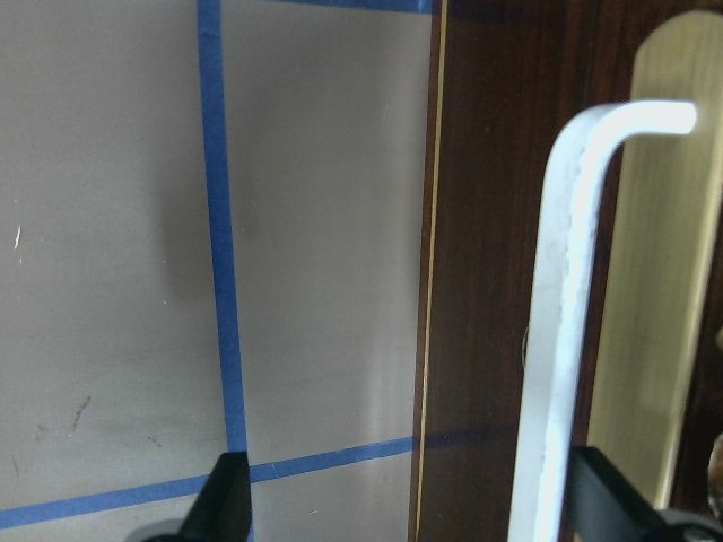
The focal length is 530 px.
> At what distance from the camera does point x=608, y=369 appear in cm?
~15.7 centimetres
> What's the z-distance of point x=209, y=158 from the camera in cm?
~24.4 centimetres
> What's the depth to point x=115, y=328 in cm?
~25.1 centimetres
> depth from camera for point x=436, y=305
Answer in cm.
~27.9 centimetres
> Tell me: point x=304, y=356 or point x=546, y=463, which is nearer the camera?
Point x=546, y=463
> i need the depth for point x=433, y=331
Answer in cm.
~28.6 centimetres
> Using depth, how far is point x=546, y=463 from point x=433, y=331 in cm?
~14.1 centimetres
